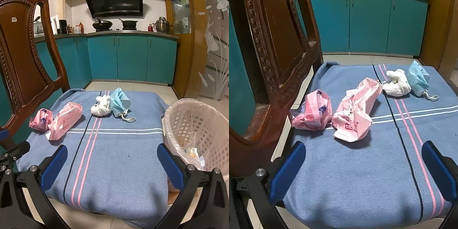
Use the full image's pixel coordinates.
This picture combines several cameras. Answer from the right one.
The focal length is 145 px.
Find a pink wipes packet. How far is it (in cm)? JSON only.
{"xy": [357, 110], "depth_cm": 23.0}
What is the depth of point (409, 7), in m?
1.232
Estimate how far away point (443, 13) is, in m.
1.017
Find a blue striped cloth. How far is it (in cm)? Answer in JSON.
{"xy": [359, 177], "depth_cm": 19.2}
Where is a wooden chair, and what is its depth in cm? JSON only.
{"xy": [257, 49], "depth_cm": 13.7}
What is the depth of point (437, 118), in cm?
28.5
